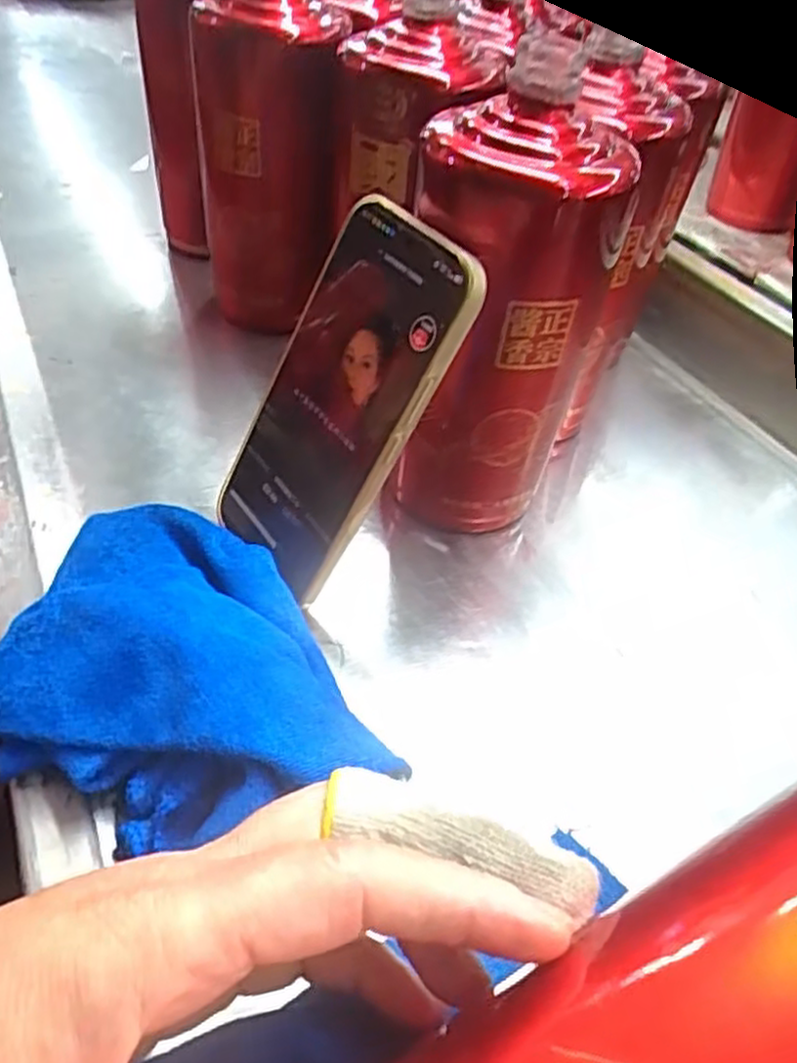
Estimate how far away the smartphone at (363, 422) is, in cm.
30.4
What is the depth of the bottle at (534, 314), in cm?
31.5
